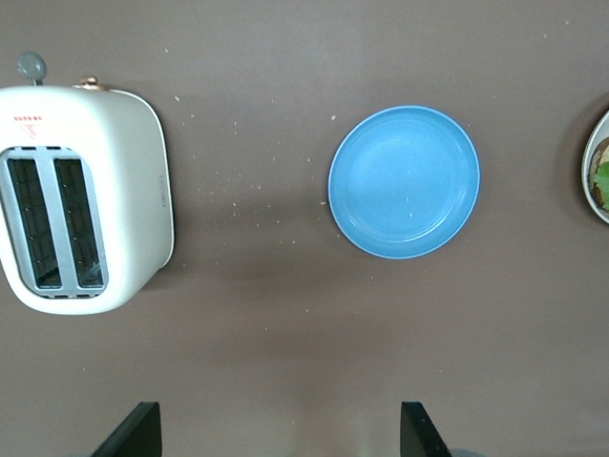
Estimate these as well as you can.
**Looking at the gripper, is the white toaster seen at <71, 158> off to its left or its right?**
Left

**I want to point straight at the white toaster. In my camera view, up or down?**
Up

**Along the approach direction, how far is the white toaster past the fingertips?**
Around 21.6 centimeters

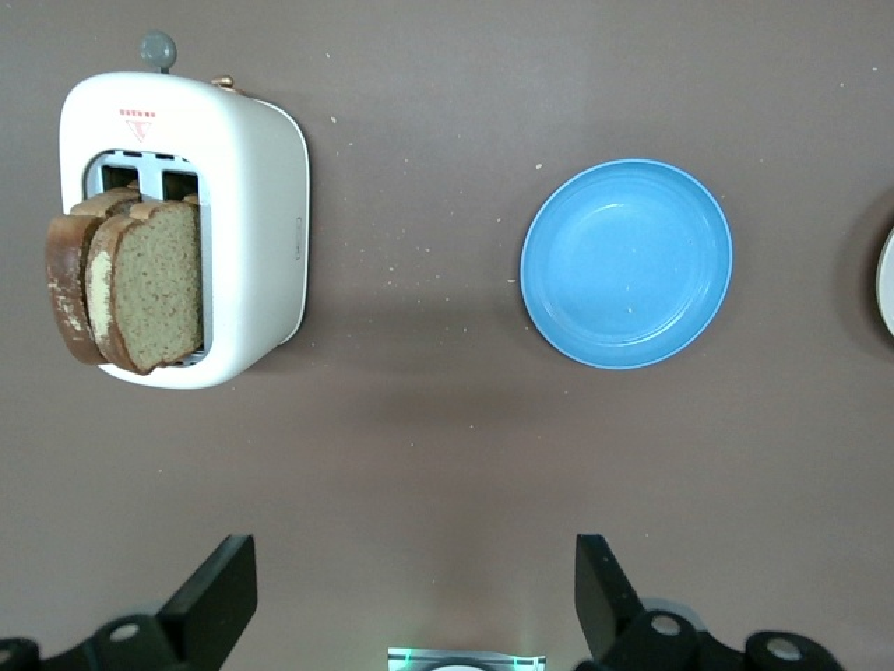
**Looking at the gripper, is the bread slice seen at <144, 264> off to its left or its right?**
Left

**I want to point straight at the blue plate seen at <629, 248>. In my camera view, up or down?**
Up

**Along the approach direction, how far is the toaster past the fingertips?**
Around 20.6 centimeters

